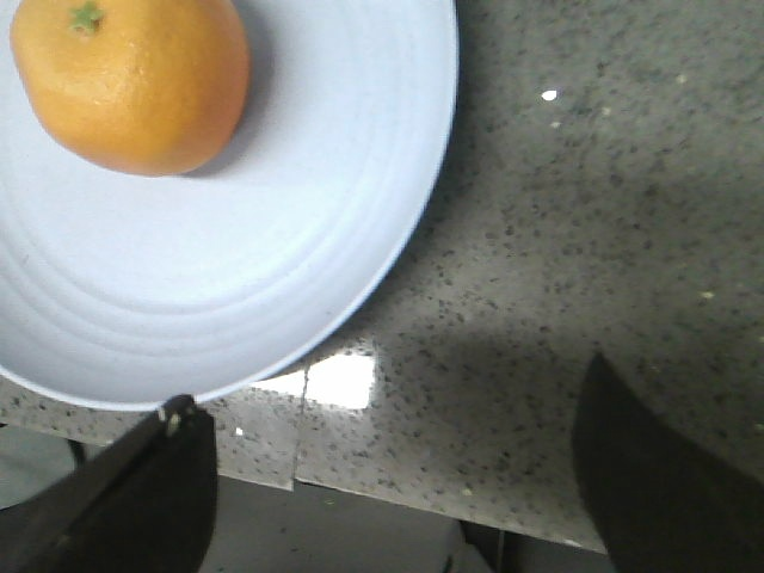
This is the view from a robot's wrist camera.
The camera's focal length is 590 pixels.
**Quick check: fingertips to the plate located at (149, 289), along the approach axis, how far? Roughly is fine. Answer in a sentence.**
Counting only the direction the gripper points, the plate is ahead of the jaw tips by 0.11 m.

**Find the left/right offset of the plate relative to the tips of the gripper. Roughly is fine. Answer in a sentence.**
I need to move sideways to line up with the plate, and the move is 0.09 m to the left.

